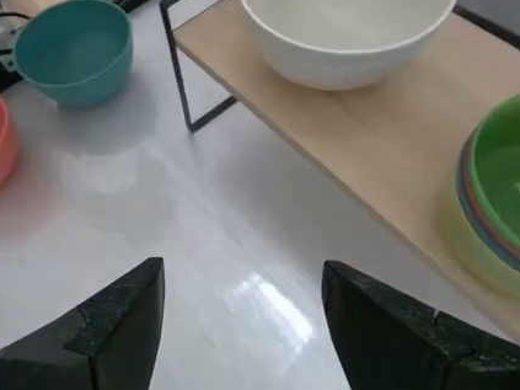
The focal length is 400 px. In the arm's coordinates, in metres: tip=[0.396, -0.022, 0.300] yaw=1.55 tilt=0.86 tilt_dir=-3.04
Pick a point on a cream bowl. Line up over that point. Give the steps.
Cream bowl: pixel (346, 27)
Where the gripper would land: (262, 380)
Gap right in the image ≈ 0.093 m
Gap up in the image ≈ 0.271 m
Image right, in the arm's axes = (cos(yaw), sin(yaw)) = (cos(1.55), sin(1.55)) = (0.021, 1.000)
Image up, in the arm's axes = (-sin(yaw), cos(yaw)) = (-1.000, 0.021)
Move = gap right · image right + gap up · image up = 0.093 · (0.021, 1.000) + 0.271 · (-1.000, 0.021) = (-0.269, 0.099) m
Target = tip + move = (0.396, -0.022) + (-0.269, 0.099) = (0.127, 0.077) m
Length of the move = √((-0.269)² + 0.099²) = 0.287 m
Lined up before the move (within 0.02 m)? 0.287 ≥ 0.02, so no
